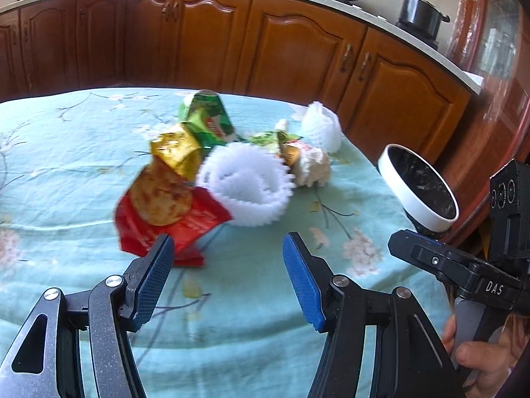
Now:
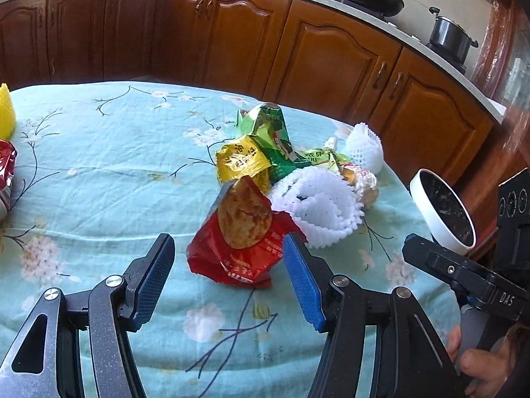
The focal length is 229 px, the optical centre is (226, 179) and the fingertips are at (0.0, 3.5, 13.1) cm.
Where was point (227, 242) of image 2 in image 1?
[143, 218]
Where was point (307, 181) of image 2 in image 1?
[230, 158]
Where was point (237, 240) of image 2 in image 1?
[157, 218]
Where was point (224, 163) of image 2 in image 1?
[158, 150]
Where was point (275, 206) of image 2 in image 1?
[196, 184]
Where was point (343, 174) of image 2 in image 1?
[284, 151]
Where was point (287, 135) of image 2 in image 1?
[229, 120]
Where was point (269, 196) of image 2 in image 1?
[196, 176]
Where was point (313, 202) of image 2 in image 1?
[236, 177]
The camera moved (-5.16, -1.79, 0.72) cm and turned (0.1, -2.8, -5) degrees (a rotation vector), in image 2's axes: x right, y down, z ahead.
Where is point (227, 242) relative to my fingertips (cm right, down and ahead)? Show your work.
Match in image 1: (143, 218)
Lens distortion: small
Without the rotation = (143, 218) rotated by (-0.1, 2.8, 5) degrees = (152, 211)
Shift in x = 152 − 227 = -75 px
Pixels from centre = 152 − 226 = -74 px
Depth = (focal length × move right − pixels from centre × move ahead) / shift = (229 × (-5.16) − (-74) × 0.72) / (-75) = (-1181.64 − (-53.28)) / (-75) = -1128.36 / (-75) = 15.0 cm
Right of the camera = (x − centre x) × depth / focal length = (227 − 226) × 15.0 / 229 = 0.1 cm
Down from the camera = (y − centre y) × depth / focal length = (242 − 179) × 15.0 / 229 = 4.1 cm
Offset = (right, down, depth) − fingertips = (0.1, 4.1, 15.0) − (0.0, 3.5, 13.1) = (0.1, 0.6, 1.9) cm
Between the fingers? no
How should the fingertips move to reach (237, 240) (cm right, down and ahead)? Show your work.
Match in image 1: (157, 218)
Lens distortion: small
Without the rotation = (157, 218) rotated by (-0.1, 2.8, 5) degrees = (166, 212)
Shift in x = 166 − 237 = -71 px
Pixels from centre = 166 − 226 = -60 px
Depth = (focal length × move right − pixels from centre × move ahead) / shift = (229 × (-5.16) − (-60) × 0.72) / (-71) = (-1181.64 − (-43.2)) / (-71) = -1138.44 / (-71) = 16.0 cm
Right of the camera ≈ 0.8 cm
Down from the camera ≈ 4.5 cm
Offset = (right, down, depth) − fingertips = (0.8, 4.5, 16.0) − (0.0, 3.5, 13.1) = (0.8, 1.0, 2.9) cm
Between the fingers? no
